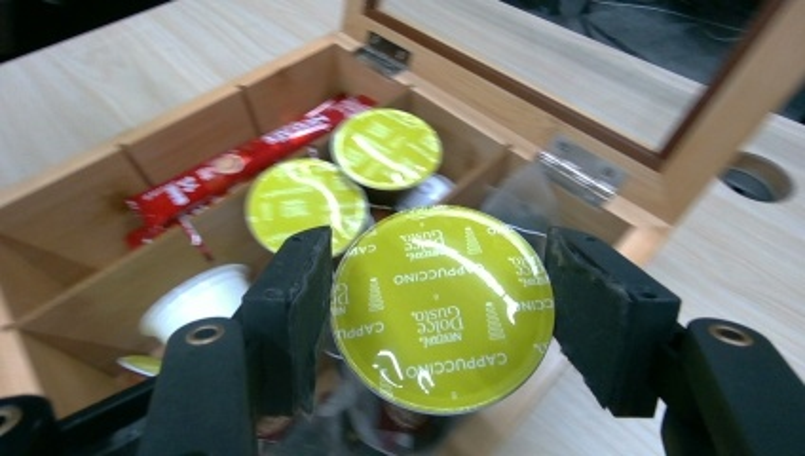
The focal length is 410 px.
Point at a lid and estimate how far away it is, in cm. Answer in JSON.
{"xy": [443, 306], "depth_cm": 8.2}
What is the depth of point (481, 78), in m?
0.216
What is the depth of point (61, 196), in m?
0.202
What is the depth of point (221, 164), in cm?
22.2
